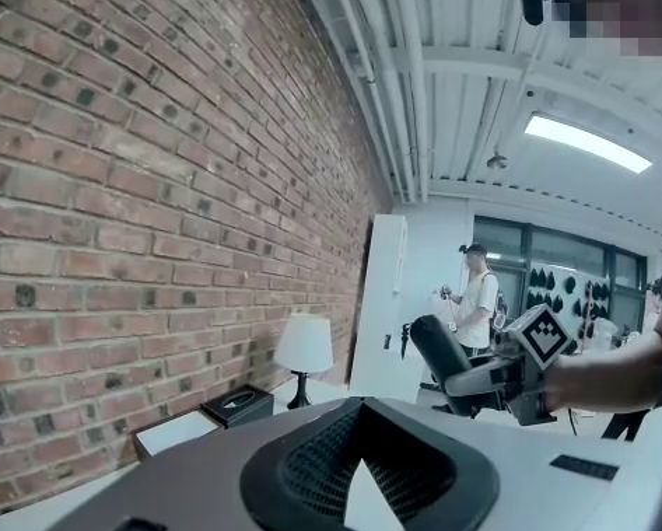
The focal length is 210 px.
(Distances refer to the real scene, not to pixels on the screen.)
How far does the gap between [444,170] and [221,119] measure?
276.5 centimetres

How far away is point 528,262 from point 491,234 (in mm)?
694

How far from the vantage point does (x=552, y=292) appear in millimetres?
2129

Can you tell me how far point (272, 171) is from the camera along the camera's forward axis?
0.745 meters

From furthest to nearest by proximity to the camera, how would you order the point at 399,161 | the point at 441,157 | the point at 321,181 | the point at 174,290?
the point at 441,157, the point at 399,161, the point at 321,181, the point at 174,290

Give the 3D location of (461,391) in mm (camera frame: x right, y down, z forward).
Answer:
(159, 154, 202)

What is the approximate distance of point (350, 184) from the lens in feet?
4.664

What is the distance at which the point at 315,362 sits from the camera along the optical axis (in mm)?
661

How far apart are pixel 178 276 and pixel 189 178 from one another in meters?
0.242

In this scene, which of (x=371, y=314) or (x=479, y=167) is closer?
(x=371, y=314)

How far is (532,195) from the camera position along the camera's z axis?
7.146ft

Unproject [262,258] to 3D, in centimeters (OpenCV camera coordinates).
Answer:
(-24.6, -2.7, 75.3)

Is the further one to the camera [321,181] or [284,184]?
[321,181]

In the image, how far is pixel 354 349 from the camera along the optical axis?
1910 millimetres

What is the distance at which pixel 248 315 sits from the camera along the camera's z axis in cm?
70.6

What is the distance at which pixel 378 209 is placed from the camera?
2.213 metres

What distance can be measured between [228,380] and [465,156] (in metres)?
2.939
